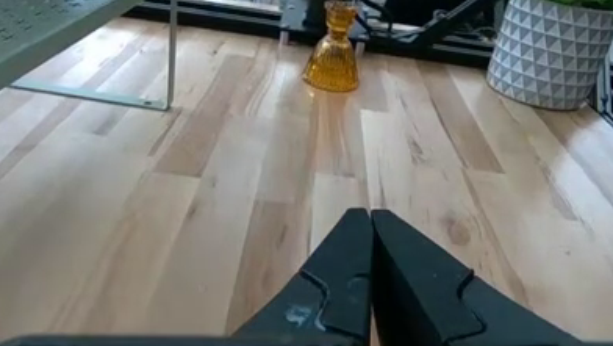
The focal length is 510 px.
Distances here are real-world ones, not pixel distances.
Next, the distance between the spot at pixel (224, 241) and the spot at pixel (516, 11). No need to be exact.
21 inches
I want to know how far the spot at pixel (405, 127) is from the camera. No need to be exact.
22 inches
What distance separates the spot at pixel (405, 127) from the spot at pixel (491, 96)? No need to be exact.
8 inches
What's the distance to the spot at pixel (565, 16) from the camera position? No need to be exact.
24 inches
In the actual world, the spot at pixel (557, 77) is how far from the spot at pixel (224, 255)? No need to be exact.
21 inches
In this picture, how far from the camera is the spot at pixel (491, 96)? No need to be exact.
26 inches
How far from the camera would you say the spot at pixel (516, 11) is? No need to be exact.
26 inches
